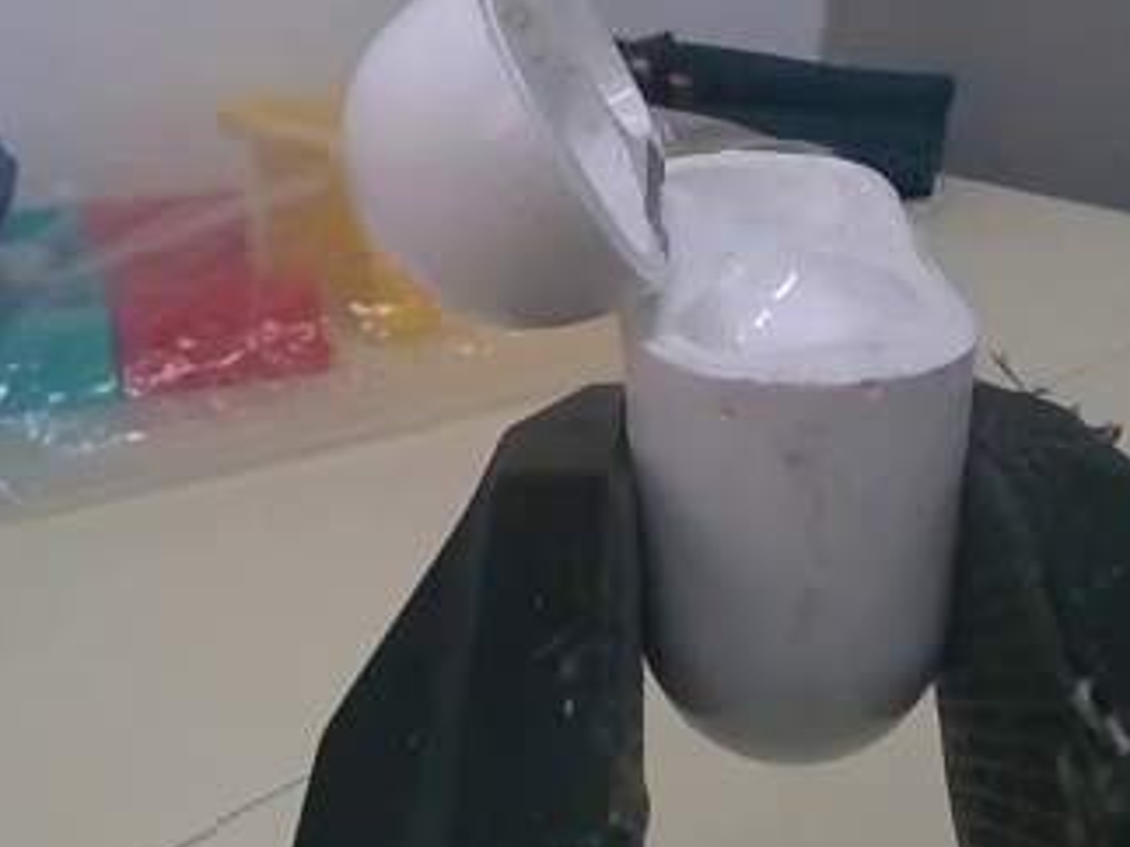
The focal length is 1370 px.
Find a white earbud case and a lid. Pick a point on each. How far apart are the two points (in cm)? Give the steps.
White earbud case: at (788, 484), depth ≈ 7.4 cm
Lid: at (481, 145), depth ≈ 7.2 cm
Gap across the image ≈ 2.5 cm
Depth gap = 7.4 - 7.2 = 0.2 cm
Straight-line distance = √(gap across the image² + depth gap²) = √(2.5² + 0.2²) = 2.5 cm
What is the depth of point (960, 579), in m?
0.081
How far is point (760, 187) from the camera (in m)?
0.090
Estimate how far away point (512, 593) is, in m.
0.069
